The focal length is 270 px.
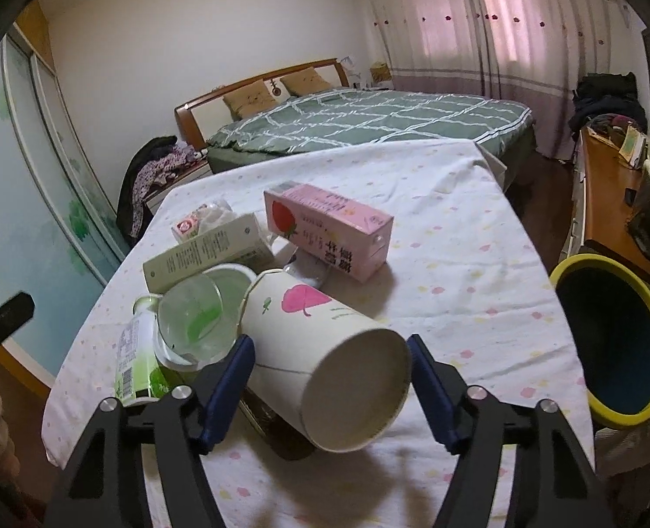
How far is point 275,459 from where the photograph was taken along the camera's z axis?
0.136 m

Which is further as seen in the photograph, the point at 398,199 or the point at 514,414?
the point at 398,199

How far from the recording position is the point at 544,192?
155.3 centimetres

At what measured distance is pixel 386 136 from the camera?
107.1 cm

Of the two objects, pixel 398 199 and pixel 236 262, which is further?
pixel 398 199

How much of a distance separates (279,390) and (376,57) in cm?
387.6

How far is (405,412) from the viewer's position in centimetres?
14.4

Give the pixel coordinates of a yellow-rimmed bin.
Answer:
[615, 344]

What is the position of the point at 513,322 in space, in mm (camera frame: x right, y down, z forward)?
(144, 44, 165)

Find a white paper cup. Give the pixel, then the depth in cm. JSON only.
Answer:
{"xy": [322, 357], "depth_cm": 8.8}

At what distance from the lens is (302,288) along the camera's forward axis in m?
0.127

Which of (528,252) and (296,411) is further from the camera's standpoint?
(528,252)

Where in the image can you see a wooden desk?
(611, 195)

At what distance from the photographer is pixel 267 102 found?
2097mm

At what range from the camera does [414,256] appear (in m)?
0.241

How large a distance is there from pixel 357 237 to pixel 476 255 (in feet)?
0.389

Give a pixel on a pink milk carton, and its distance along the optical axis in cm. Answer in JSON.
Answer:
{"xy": [327, 230], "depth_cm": 22.3}

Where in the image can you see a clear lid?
(191, 317)

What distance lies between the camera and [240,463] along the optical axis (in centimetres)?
13.6

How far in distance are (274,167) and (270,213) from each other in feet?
0.758

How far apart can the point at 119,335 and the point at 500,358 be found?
0.395 metres

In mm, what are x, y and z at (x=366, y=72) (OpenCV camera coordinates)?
(542, -2531, 2861)
